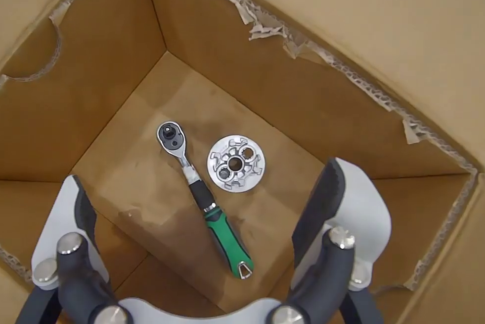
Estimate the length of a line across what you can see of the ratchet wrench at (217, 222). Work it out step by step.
True span ~ 19.7 cm
Edges: (163, 123), (247, 277)
Span in the image = sqrt((247 - 163)**2 + (277 - 123)**2) = 175 px
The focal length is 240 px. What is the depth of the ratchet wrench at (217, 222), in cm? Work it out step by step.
Distance = focal length * true span / span in the image = 240 * 19.7 / 175 = 27.0 cm
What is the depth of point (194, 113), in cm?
30.2
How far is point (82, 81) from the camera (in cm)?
21.9
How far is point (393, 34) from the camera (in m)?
0.138
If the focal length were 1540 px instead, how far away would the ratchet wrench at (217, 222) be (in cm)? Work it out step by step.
Distance = focal length * true span / span in the image = 1540 * 19.7 / 175 = 173.4 cm
